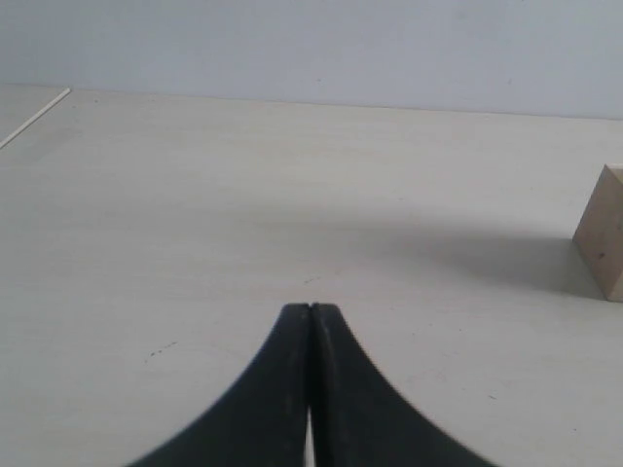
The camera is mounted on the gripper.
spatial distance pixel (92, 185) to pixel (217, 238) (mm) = 159
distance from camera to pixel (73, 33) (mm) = 640
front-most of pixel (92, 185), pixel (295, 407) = pixel (295, 407)
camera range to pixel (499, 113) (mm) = 662
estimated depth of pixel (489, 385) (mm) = 312
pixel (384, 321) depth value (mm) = 352
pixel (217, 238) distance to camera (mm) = 422
